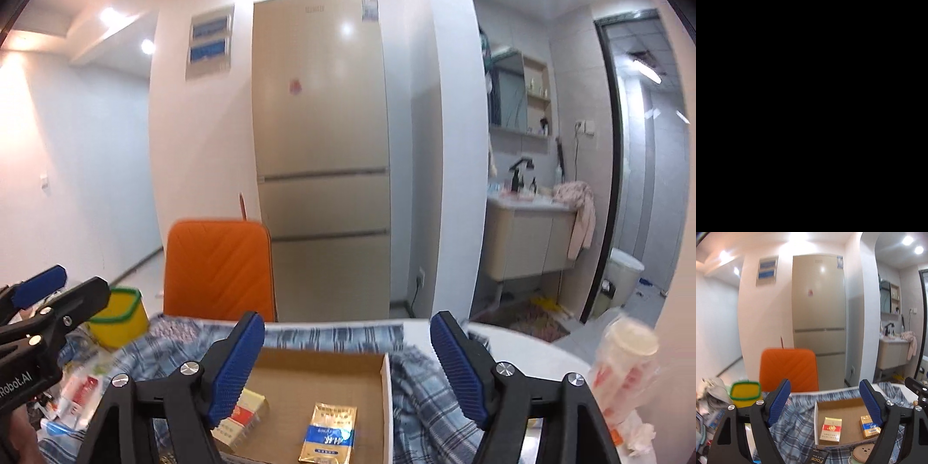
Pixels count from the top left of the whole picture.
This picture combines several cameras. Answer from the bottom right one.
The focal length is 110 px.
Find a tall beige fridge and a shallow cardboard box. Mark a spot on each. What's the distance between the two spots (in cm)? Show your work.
Tall beige fridge: pixel (819, 321), depth ≈ 98.9 cm
Shallow cardboard box: pixel (842, 405), depth ≈ 37.9 cm
Offset in the image plane ≈ 49.4 cm
Depth offset = 98.9 - 37.9 = 61.0 cm
Total distance = sqrt(offset in the image plane^2 + depth offset^2) = sqrt(49.4^2 + 61.0^2) = 78.5 cm
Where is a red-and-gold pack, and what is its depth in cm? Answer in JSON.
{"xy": [831, 431], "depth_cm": 25.8}
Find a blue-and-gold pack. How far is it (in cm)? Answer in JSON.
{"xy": [869, 427], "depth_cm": 25.9}
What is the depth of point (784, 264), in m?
1.141
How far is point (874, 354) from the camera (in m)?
1.294
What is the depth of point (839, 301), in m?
0.973
